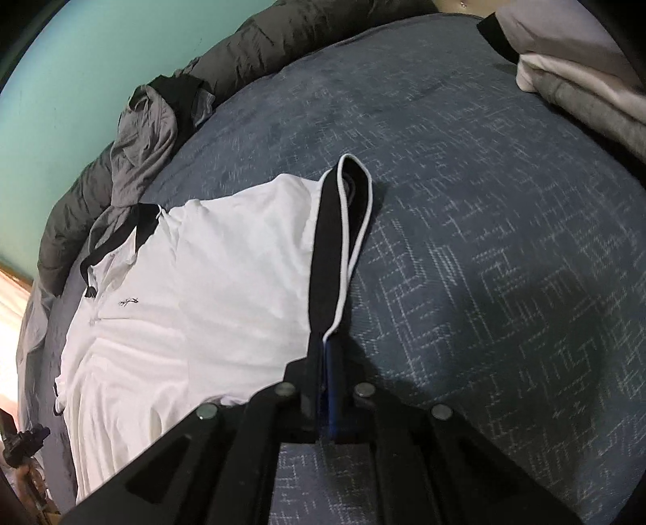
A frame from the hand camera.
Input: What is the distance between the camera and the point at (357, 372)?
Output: 9.0 cm.
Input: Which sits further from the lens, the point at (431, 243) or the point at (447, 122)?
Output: The point at (447, 122).
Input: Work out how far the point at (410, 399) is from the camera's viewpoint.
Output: 8.7 cm.
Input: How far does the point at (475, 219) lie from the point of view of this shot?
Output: 10.6 cm.
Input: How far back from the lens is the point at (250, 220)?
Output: 16.7 cm.
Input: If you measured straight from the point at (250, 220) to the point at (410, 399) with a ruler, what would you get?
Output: 14.8 cm.
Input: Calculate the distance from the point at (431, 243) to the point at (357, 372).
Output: 7.0 cm.
